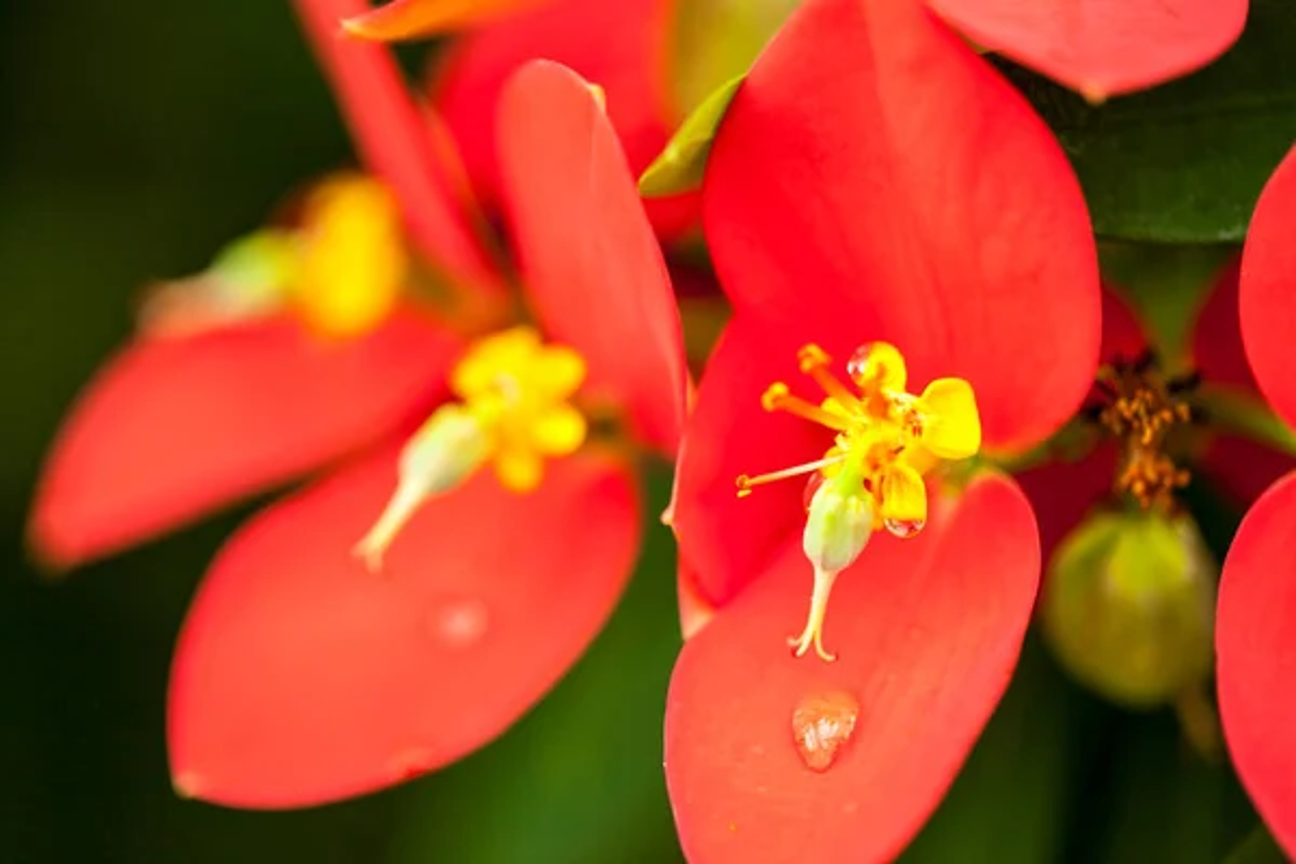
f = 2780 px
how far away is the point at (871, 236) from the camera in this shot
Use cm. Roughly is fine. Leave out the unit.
9
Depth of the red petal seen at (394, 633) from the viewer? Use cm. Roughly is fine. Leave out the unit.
11
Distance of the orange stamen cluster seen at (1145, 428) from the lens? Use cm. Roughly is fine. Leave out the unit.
9
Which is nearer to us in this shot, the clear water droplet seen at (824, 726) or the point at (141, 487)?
clear water droplet seen at (824, 726)
